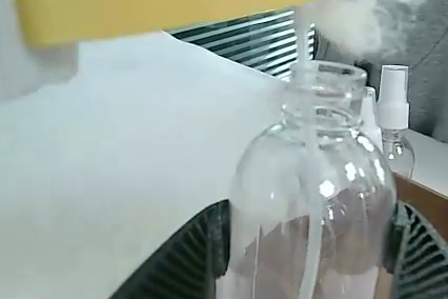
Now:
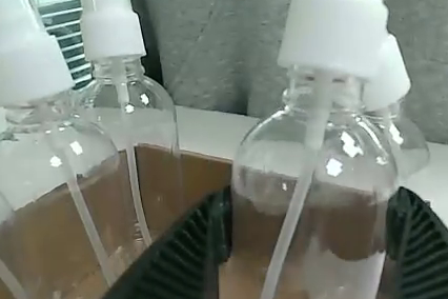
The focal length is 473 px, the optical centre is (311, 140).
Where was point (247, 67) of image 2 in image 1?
[441, 104]
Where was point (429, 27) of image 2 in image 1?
out of view
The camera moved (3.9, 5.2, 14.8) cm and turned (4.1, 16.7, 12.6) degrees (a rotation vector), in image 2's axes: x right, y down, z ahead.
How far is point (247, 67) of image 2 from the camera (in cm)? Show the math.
Match in image 1: (441, 104)
Lens distortion: small
Without the rotation = (441, 104) rotated by (-4.1, -16.7, -12.6) degrees = (294, 127)
Shift in y = 127 - 67 = 60 px
Pixels from centre = 127 - 140 = -13 px
Depth = (focal length × move down - pixels from centre × move ahead) / shift = (473 × 5.2 - (-13) × 14.8) / 60 = (2459.6 - (-192.4)) / 60 = 2652 / 60 = 44.2 cm
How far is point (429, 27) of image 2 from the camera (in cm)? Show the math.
Match in image 1: out of view, so can't triangulate
Estimated depth ≈ 37.9 cm
